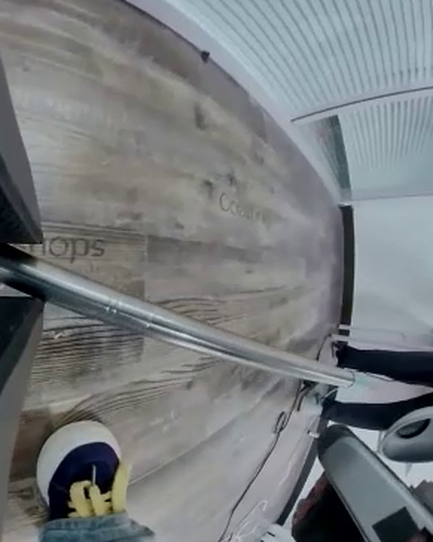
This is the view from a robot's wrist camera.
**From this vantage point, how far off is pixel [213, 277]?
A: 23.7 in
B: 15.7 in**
B

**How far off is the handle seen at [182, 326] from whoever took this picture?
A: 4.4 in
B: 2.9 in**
A

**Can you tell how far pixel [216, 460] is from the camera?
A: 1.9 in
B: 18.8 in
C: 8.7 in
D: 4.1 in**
B

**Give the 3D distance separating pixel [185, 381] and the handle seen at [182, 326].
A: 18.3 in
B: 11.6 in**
B

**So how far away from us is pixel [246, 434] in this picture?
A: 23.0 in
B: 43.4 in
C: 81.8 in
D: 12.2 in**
A

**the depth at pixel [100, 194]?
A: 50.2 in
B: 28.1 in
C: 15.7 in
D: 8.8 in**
D

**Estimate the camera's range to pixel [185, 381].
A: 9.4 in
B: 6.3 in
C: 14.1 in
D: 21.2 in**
C

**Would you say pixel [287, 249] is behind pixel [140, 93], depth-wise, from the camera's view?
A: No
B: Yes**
B

